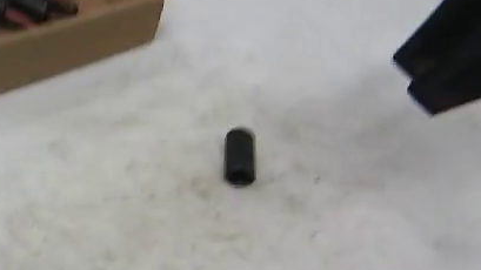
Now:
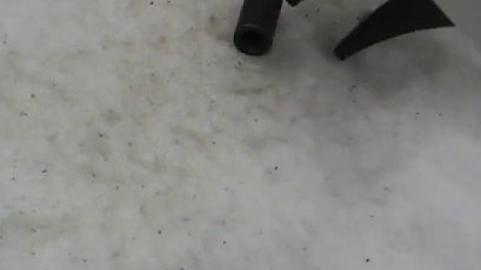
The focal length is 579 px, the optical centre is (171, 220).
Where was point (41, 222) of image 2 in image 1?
out of view
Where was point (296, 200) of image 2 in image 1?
out of view
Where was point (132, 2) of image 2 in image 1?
[129, 166]
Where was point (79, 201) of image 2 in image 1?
out of view
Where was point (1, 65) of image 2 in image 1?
[21, 214]
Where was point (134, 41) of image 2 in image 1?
[130, 196]
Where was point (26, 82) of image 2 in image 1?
[40, 228]
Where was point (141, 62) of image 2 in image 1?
[136, 212]
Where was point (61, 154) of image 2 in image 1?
out of view
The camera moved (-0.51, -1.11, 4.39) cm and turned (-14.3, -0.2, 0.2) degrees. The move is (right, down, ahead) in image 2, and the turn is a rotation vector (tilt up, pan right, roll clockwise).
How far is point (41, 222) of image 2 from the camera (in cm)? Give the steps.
In image 1: out of view, so can't triangulate
Depth by eye ≈ 21.5 cm
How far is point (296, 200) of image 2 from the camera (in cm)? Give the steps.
In image 1: out of view, so can't triangulate
Depth by eye ≈ 24.1 cm
